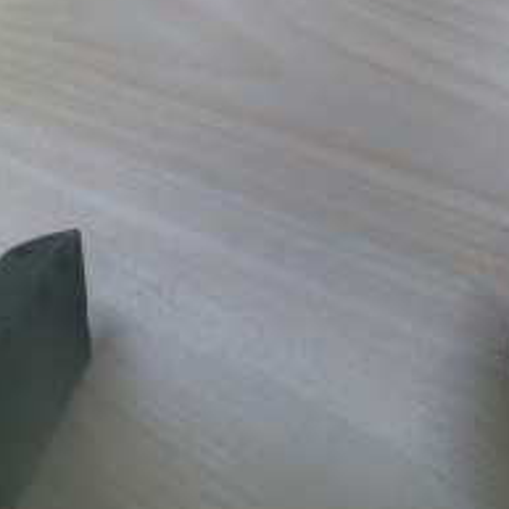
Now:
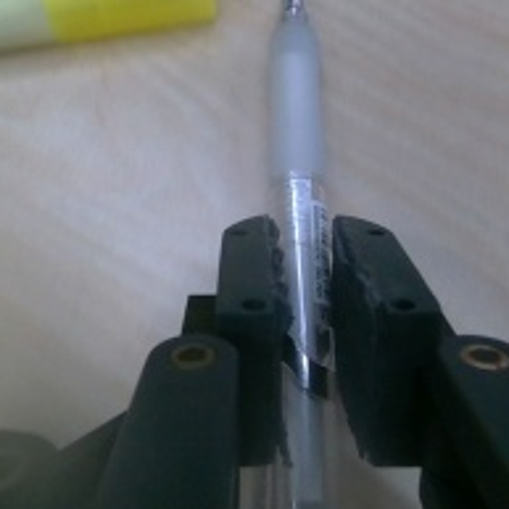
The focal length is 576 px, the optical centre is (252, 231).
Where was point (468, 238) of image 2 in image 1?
out of view
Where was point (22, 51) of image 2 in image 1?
out of view
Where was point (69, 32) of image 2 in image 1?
out of view
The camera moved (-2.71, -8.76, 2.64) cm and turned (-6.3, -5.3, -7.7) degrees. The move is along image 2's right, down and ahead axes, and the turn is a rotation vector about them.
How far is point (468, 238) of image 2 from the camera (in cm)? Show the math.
Match in image 1: out of view, so can't triangulate
Depth: about 11.8 cm
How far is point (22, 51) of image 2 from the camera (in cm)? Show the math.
Match in image 1: out of view, so can't triangulate
Depth: about 14.1 cm
